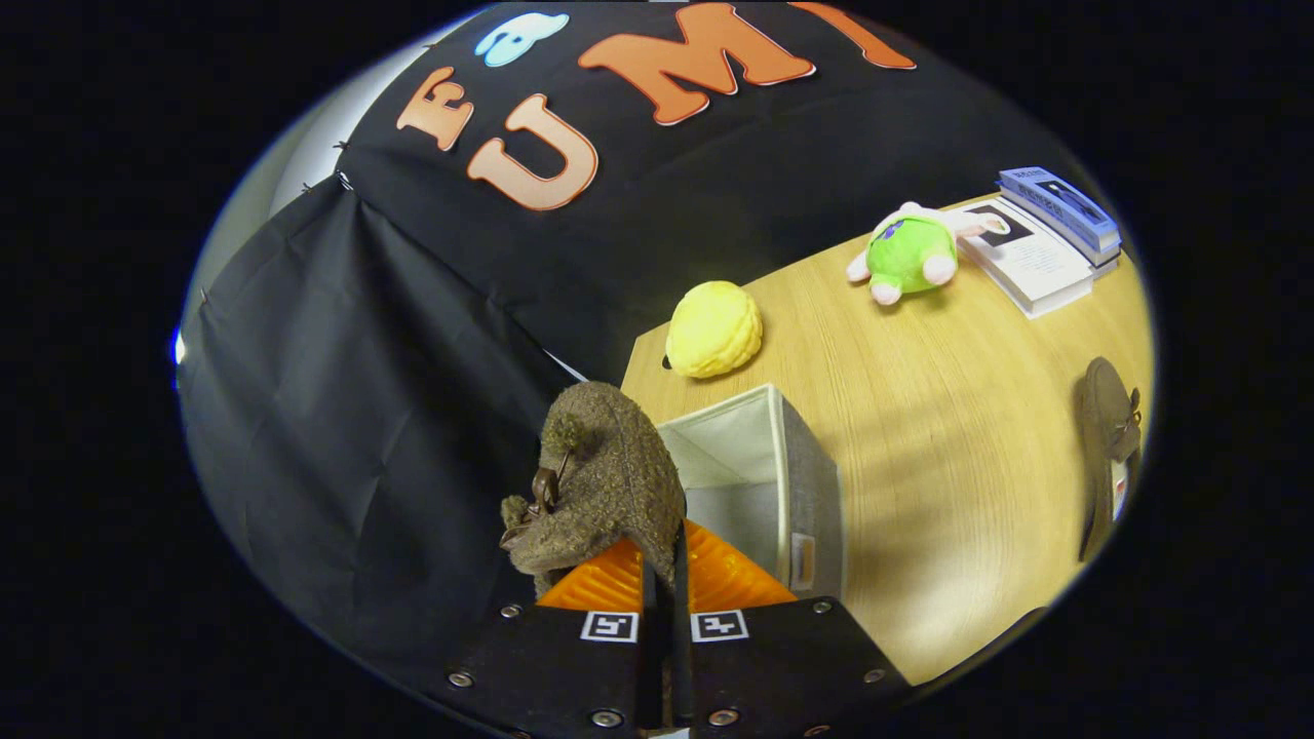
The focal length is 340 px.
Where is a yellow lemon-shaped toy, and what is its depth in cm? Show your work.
Location: (713, 337)
Edges: (668, 329), (762, 329)
Size in pixels = 762 − 668 = 94 px
Real size ≈ 13.9 cm
Distance = focal length × real size / size in pixels = 340 × 13.9 / 94 = 50.3 cm
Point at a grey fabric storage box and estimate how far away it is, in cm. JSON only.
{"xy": [760, 473], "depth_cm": 32.7}
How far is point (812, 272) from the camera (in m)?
0.54
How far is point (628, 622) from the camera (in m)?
0.07
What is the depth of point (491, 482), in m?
0.72
